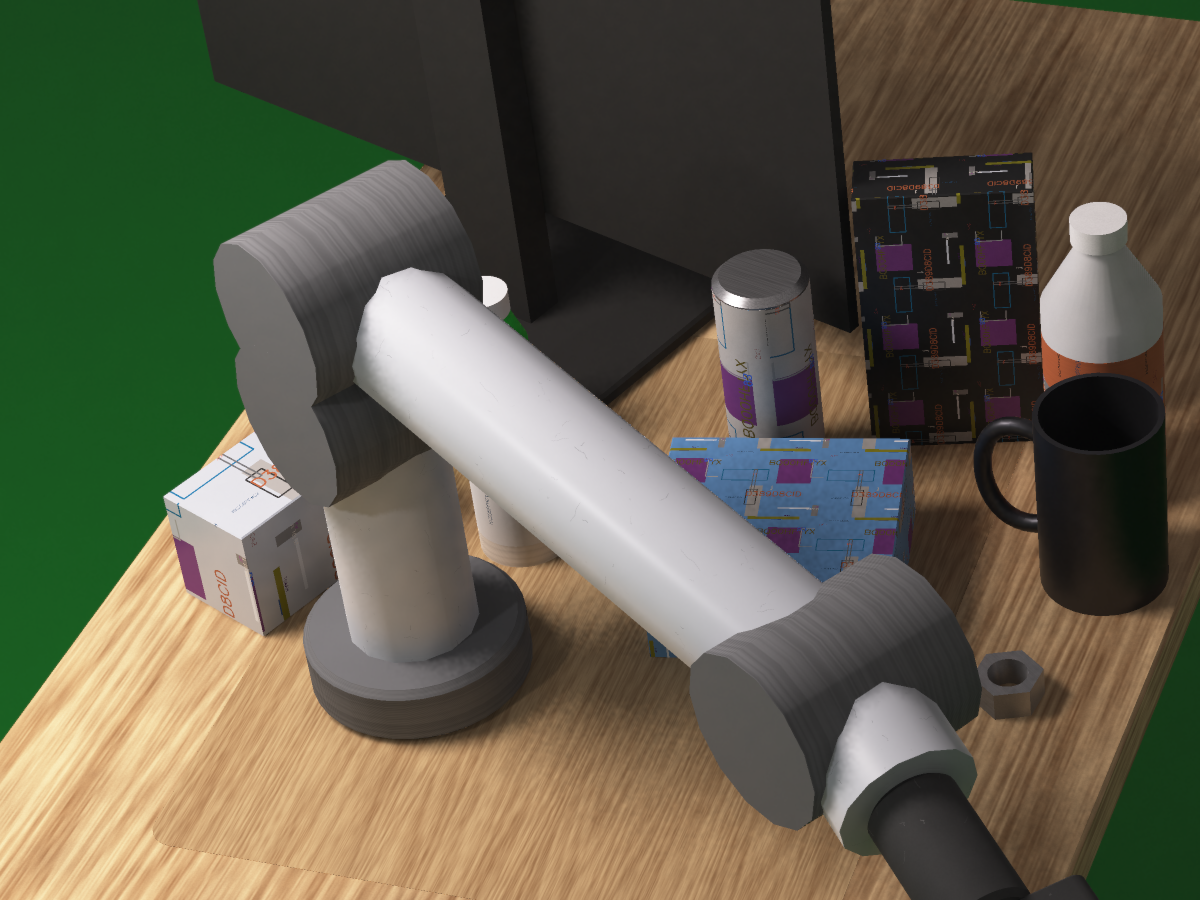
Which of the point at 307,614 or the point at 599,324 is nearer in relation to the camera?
the point at 307,614

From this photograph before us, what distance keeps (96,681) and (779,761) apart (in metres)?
0.49

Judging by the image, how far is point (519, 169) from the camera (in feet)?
6.88

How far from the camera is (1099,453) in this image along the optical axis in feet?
6.05

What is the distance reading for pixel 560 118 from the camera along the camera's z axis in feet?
6.80

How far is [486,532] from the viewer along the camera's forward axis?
6.539 feet

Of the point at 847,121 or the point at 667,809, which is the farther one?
the point at 847,121

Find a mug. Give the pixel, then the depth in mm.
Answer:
[1092,491], 1861 mm

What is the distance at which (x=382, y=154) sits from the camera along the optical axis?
11.669 ft

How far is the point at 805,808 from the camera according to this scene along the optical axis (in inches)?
64.06

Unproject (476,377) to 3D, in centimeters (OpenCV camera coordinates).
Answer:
(-5.8, -3.4, 171.6)

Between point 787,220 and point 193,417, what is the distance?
1.36 m

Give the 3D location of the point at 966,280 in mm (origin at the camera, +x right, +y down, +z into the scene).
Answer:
(198, -92, 1966)

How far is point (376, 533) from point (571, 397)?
176mm

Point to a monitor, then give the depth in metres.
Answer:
[585, 144], 2.070 metres

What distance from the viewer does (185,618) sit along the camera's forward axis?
199.7 centimetres

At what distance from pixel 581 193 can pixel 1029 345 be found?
0.28 meters

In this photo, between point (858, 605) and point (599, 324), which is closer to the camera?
point (858, 605)

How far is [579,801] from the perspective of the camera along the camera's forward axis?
184.9 centimetres
